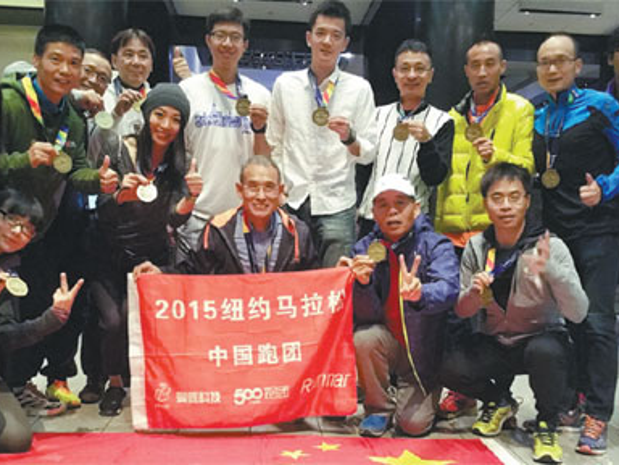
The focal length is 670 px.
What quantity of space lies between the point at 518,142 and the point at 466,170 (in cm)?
33

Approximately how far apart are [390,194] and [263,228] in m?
0.75

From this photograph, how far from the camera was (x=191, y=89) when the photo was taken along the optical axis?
417 cm

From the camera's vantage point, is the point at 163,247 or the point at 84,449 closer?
the point at 84,449

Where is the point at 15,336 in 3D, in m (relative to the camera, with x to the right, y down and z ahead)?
(-1.59, 0.56, 3.60)

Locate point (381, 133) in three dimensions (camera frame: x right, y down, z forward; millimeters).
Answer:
(451, -624, 4223)

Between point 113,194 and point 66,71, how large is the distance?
745mm

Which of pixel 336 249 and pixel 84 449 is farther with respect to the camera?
pixel 336 249

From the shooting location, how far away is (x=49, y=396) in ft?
13.7

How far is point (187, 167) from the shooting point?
4078 millimetres

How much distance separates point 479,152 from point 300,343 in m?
1.46

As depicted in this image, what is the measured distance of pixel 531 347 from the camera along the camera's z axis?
11.7 feet

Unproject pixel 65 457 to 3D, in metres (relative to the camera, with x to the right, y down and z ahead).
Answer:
(-1.21, 1.11, 3.29)

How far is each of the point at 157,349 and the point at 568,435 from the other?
2.38 meters

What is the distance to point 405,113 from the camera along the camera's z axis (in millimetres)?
4198

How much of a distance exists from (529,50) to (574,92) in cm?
905

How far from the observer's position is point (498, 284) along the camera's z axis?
3.69 metres

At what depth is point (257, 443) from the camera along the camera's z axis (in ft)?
11.6

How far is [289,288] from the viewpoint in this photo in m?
3.71

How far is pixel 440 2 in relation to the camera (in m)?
6.08
